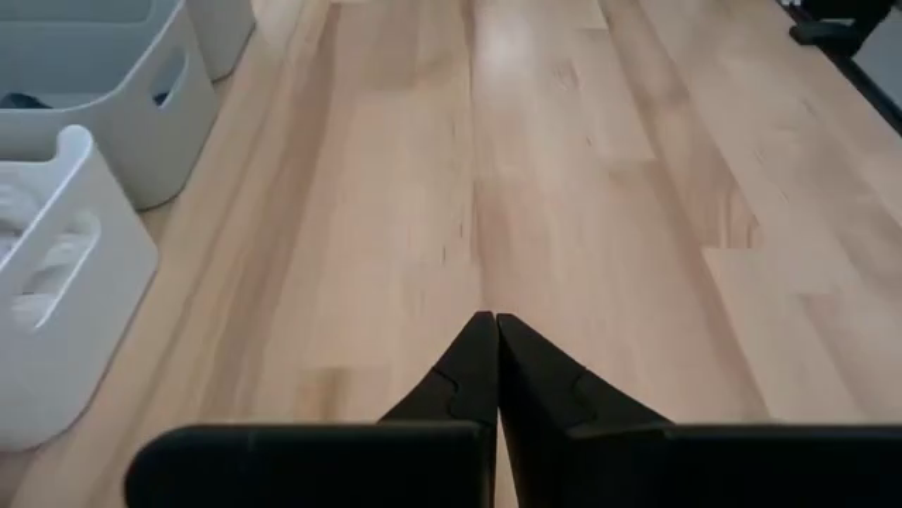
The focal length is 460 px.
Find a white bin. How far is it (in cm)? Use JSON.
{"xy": [58, 350], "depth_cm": 19.6}
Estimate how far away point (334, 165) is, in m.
0.319
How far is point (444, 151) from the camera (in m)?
0.330
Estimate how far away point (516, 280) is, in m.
0.266
